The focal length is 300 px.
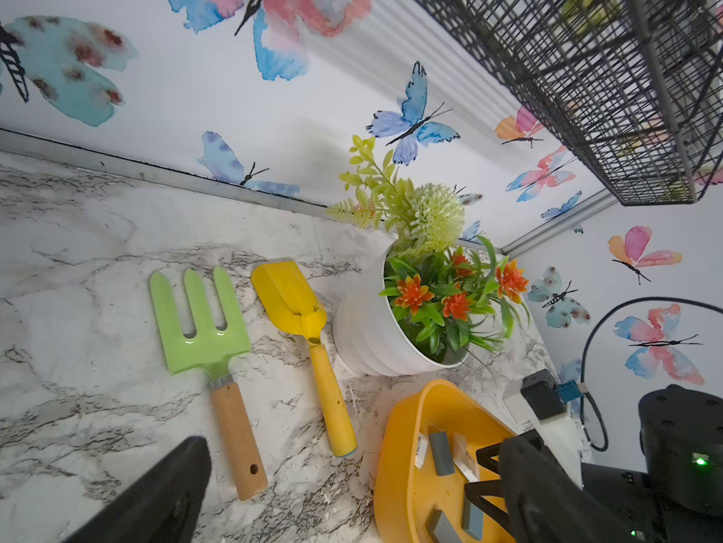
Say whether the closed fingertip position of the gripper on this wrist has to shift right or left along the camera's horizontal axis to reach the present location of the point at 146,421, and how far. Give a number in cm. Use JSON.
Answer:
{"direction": "left", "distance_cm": 16.0}

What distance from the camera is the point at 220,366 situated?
0.263 metres

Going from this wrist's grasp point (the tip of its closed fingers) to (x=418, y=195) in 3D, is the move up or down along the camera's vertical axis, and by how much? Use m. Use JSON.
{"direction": "up", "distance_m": 0.120}

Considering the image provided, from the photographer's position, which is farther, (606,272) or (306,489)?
(606,272)

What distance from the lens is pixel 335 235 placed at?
17.38 inches

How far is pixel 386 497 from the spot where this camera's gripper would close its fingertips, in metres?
0.240

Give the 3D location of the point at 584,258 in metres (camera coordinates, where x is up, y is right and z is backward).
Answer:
(0.029, 0.534, -0.747)

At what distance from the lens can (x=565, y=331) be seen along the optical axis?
2.518 ft

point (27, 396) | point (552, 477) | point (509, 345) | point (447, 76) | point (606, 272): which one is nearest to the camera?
point (552, 477)

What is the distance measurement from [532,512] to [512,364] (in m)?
0.594

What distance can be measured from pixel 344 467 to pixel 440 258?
0.712 ft

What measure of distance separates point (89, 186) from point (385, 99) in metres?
0.305

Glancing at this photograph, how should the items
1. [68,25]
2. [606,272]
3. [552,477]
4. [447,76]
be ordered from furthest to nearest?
[606,272], [447,76], [68,25], [552,477]

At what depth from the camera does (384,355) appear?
291 mm

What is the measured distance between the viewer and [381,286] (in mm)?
275

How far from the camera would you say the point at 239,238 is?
34.0 cm

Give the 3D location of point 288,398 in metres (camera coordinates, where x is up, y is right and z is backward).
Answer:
(-0.118, -0.072, -0.297)

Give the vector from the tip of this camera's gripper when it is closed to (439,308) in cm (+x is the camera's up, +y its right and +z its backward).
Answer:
(2.1, 7.2, -17.8)

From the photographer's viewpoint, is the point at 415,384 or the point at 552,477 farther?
the point at 415,384

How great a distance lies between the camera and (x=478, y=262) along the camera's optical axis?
26.8 centimetres

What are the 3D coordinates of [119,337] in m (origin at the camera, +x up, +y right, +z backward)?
(-0.049, -0.192, -0.234)

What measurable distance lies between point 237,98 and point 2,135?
0.636 feet

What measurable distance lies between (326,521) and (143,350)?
0.213 meters

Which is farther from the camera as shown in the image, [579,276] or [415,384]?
[579,276]

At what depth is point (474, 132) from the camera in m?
0.442

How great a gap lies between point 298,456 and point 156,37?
355 mm

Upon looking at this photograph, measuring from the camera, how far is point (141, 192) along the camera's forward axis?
29.2cm
